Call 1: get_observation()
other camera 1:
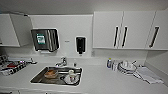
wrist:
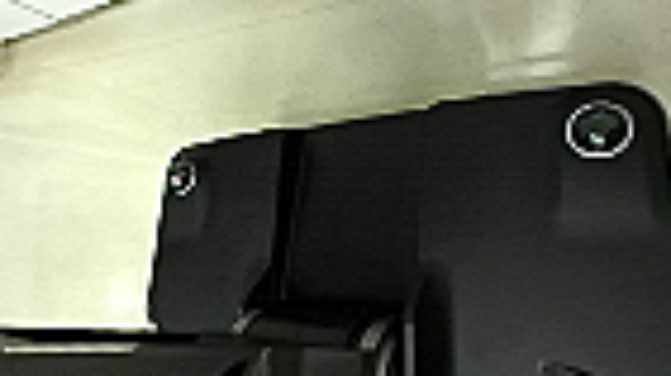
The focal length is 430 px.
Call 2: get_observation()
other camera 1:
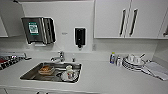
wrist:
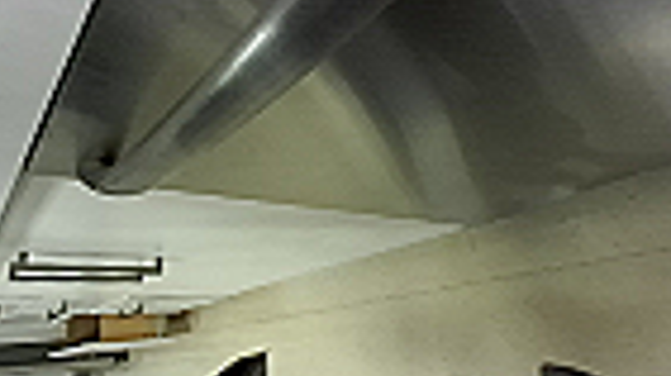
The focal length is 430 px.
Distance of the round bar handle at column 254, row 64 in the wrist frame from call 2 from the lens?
17.6 centimeters.
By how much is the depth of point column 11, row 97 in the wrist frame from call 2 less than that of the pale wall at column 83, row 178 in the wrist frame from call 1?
99.1 centimeters.
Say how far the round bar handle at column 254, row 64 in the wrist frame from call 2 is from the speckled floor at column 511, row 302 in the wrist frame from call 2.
82.2 centimeters.
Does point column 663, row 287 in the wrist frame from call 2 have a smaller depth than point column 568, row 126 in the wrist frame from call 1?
No.
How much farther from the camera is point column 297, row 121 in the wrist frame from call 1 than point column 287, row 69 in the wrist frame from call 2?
72.3 centimeters.
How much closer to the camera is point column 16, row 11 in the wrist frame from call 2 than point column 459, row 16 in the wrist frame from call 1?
57.3 centimeters.
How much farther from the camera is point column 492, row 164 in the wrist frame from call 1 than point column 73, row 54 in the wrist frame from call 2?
19.8 centimeters.
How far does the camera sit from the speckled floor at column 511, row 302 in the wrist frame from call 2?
85.0 centimeters.
